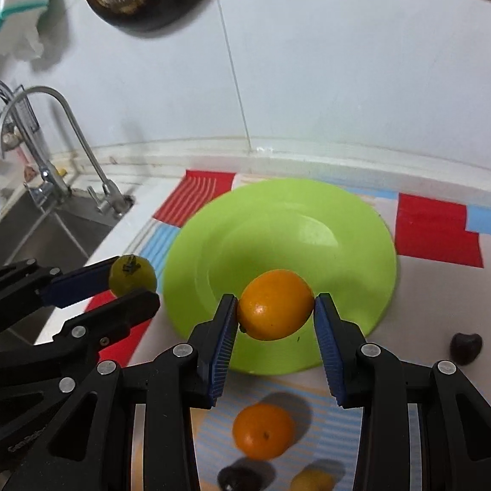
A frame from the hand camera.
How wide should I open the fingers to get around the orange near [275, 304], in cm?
Roughly 3.5 cm.
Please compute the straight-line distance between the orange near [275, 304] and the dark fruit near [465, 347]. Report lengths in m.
Roughly 0.161 m.
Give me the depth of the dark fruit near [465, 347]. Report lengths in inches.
Roughly 5.8 in.
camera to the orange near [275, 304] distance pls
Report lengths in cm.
Roughly 10.7 cm.
